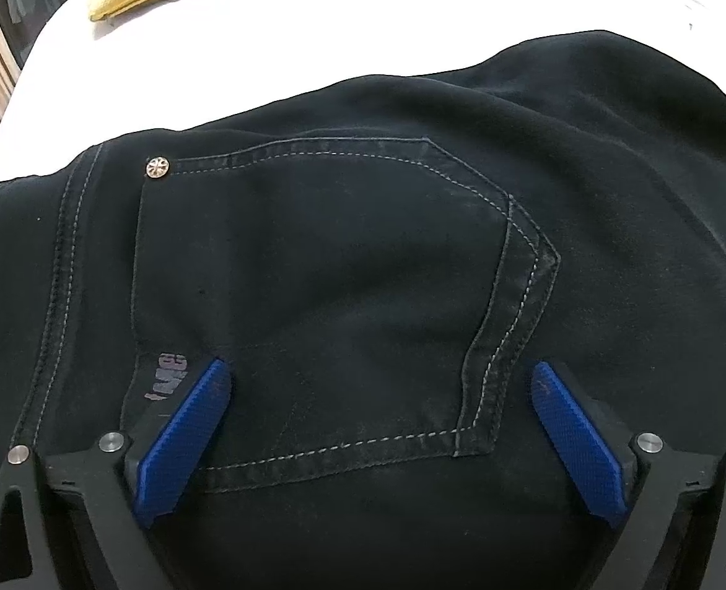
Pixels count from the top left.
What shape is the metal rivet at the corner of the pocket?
The rivet is round.
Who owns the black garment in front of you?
I can't tell from the photo who owns the black garment.
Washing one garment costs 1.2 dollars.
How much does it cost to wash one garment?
1.2 dollars
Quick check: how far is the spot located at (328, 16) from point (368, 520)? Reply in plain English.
approx 13.4 inches
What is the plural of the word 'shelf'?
Shelves
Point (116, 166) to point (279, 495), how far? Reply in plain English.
Looks like 5.0 inches.
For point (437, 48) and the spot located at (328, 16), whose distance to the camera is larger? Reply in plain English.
the spot located at (328, 16)
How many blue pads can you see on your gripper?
There are two blue pads on my gripper.
